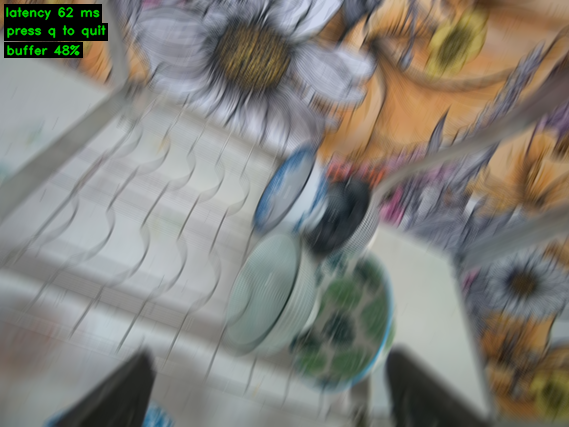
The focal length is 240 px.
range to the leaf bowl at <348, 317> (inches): 11
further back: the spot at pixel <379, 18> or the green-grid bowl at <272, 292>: spot at pixel <379, 18>
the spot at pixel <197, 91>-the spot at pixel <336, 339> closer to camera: spot at pixel <336, 339>
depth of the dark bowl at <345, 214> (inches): 14
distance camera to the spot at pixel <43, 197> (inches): 10
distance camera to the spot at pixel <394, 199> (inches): 20
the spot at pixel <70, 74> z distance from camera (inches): 14
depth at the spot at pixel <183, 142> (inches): 14
